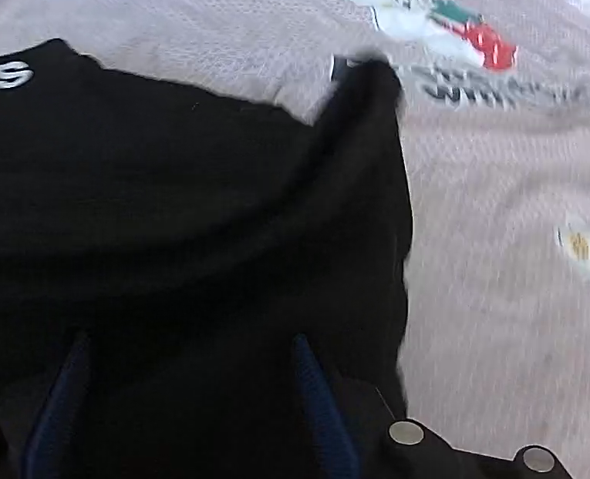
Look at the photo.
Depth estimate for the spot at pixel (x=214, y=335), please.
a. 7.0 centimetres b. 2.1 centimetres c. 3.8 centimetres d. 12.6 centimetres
d
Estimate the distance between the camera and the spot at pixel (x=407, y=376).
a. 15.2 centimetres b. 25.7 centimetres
a
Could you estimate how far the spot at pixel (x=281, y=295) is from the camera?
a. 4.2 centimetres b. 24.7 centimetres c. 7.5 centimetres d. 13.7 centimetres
d
